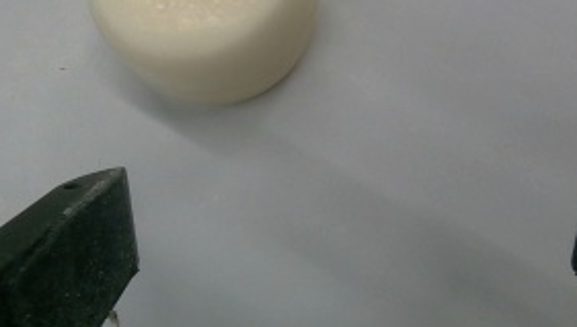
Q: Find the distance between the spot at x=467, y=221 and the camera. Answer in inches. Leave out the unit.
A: 5
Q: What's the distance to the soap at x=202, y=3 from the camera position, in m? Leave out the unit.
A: 0.12
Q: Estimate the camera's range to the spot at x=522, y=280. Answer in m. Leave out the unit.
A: 0.12
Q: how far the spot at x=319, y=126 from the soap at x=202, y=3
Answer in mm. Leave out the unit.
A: 51
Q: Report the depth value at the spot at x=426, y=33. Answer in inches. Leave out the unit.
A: 6
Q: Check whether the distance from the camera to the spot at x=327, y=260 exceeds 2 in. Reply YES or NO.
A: YES.
